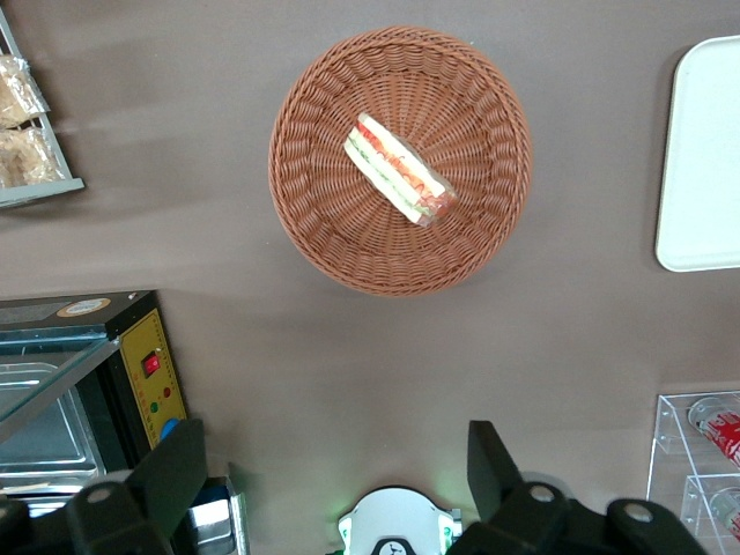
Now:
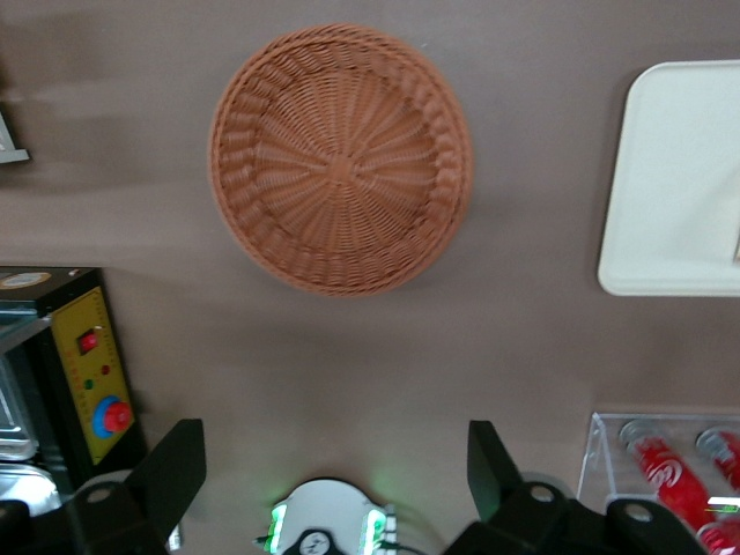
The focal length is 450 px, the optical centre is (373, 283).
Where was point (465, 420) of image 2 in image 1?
[529, 413]
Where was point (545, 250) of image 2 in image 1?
[601, 234]
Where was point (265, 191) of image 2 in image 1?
[321, 198]
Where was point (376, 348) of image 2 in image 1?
[436, 347]
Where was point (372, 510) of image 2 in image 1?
[440, 516]
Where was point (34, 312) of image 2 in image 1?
[104, 336]
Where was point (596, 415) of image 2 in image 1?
[662, 397]
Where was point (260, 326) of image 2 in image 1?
[319, 335]
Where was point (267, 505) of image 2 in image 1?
[332, 520]
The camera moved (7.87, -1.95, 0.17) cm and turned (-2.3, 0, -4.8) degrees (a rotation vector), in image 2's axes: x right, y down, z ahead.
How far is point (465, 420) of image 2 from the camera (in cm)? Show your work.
In image 1: (529, 413)
Lens distortion: small
With the camera's turn undone = (529, 413) rotated by (2.3, 0, 4.8) degrees = (517, 406)
Shift in x = 517 - 465 = 52 px
Pixels from centre = 517 - 373 = 144 px
Depth = (focal length × move right - pixels from centre × move ahead) / shift = (450 × 7.87 - 144 × 0.17) / 52 = (3541.5 - 24.48) / 52 = 3517.02 / 52 = 67.6 cm
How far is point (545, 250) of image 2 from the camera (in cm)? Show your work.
In image 1: (601, 234)
Lens distortion: small
With the camera's turn undone = (601, 234) rotated by (2.3, 0, 4.8) degrees = (606, 235)
Shift in x = 606 - 545 = 61 px
Pixels from centre = 606 - 373 = 233 px
Depth = (focal length × move right - pixels from centre × move ahead) / shift = (450 × 7.87 - 233 × 0.17) / 61 = (3541.5 - 39.61) / 61 = 3501.89 / 61 = 57.4 cm
